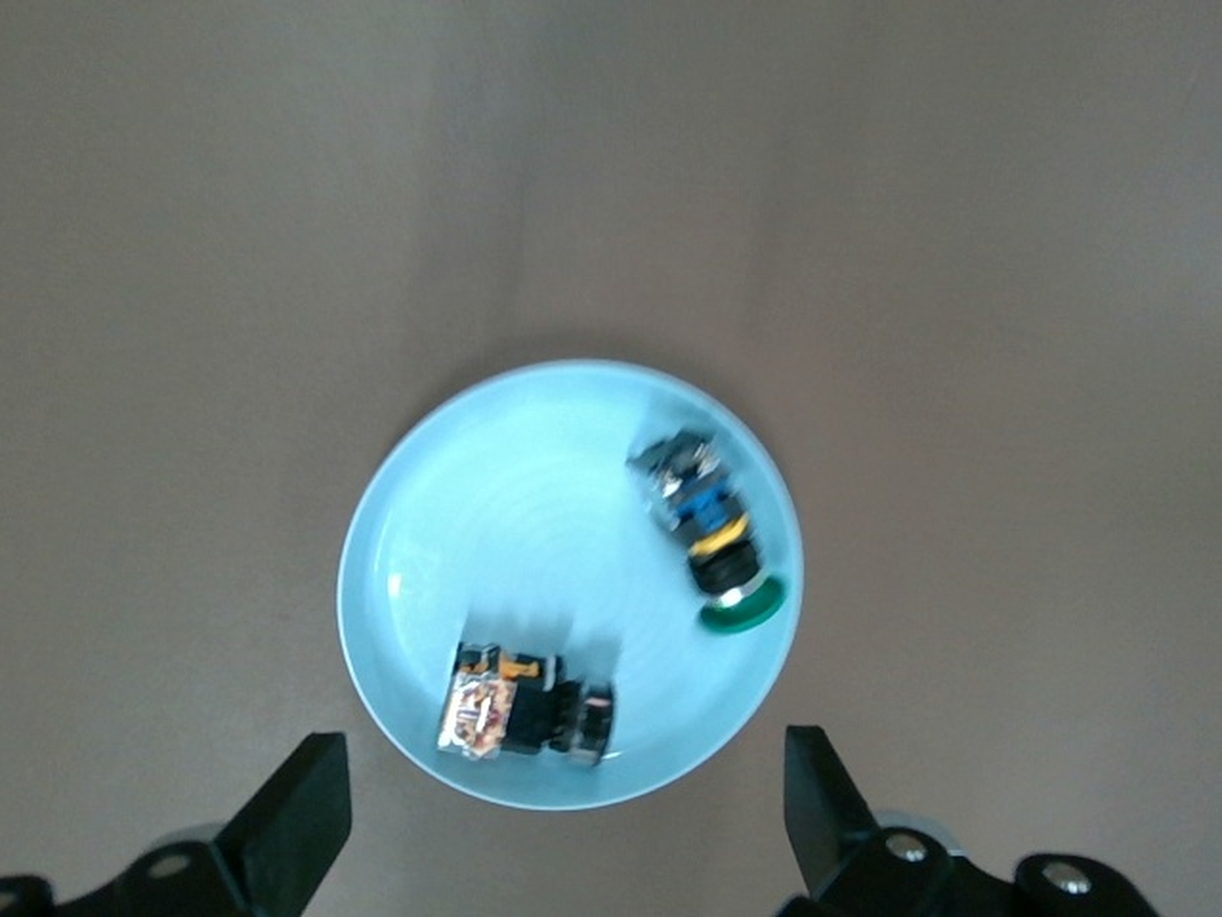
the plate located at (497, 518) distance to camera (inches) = 11.8
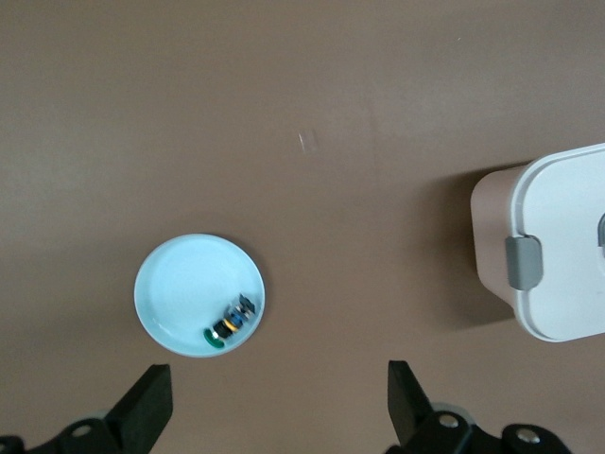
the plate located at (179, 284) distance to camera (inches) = 21.3
